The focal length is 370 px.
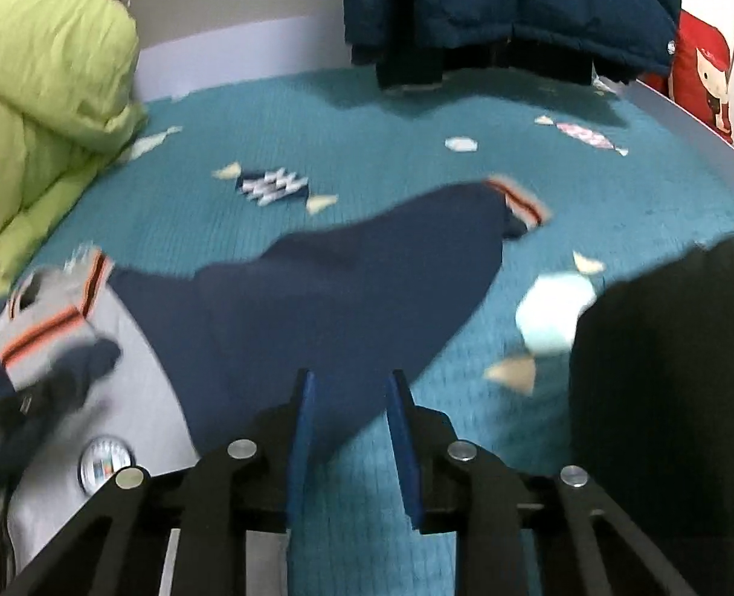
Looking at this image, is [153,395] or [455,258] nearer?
[153,395]

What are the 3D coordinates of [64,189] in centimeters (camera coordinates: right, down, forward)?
(-41.5, -14.7, 37.0)

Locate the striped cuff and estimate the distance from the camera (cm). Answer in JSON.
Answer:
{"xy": [521, 203], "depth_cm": 36.0}

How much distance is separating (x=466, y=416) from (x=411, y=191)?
253 millimetres

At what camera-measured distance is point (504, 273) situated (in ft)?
1.021

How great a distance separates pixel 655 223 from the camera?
36.2cm

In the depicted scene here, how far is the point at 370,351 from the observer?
0.246 meters

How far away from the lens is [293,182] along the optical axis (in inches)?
15.90

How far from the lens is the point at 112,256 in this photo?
0.328 metres

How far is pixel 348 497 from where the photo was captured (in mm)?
195

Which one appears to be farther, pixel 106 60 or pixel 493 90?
pixel 493 90

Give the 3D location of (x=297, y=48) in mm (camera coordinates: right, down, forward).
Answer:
(-143, -536, 658)

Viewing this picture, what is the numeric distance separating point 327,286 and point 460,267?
11.1 centimetres

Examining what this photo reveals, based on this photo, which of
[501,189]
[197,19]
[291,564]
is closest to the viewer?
[291,564]

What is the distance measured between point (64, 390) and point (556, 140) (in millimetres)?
643

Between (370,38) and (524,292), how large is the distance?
0.391 m

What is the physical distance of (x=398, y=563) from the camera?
0.554ft

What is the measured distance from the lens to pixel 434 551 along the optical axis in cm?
17.3
